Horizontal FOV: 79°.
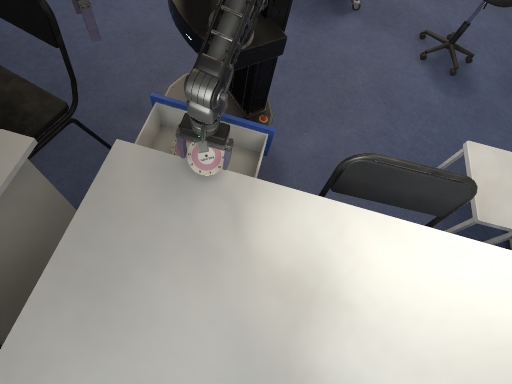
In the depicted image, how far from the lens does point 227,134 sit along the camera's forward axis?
723 millimetres

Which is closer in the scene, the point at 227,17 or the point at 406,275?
the point at 227,17

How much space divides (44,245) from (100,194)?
54.7 centimetres

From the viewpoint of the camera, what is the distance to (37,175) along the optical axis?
1.02 meters

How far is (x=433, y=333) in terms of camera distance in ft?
2.62

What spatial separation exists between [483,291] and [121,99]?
1952 millimetres

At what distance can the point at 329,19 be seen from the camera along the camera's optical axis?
2526 mm

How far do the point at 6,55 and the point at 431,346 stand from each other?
255.7cm

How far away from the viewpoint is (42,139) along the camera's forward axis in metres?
1.21

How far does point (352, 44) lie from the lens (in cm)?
243.2

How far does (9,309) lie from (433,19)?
11.571 feet

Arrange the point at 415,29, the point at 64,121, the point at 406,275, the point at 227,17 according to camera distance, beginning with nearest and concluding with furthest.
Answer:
the point at 227,17 < the point at 406,275 < the point at 64,121 < the point at 415,29

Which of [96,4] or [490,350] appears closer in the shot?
[490,350]

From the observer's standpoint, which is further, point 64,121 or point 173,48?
point 173,48

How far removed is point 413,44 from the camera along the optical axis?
2551 mm

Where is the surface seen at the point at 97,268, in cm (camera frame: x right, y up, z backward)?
(-37.9, -18.3, -74.3)

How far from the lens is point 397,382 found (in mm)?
735

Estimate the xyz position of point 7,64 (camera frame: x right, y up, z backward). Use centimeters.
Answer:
(-148.8, 76.3, -185.9)

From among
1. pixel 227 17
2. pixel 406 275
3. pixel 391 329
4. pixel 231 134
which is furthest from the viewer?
pixel 231 134

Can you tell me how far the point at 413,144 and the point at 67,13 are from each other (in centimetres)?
250.2

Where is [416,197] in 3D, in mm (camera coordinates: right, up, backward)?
(500, -17, -967)

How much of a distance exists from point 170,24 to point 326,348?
7.523 feet

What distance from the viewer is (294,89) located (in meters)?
2.13
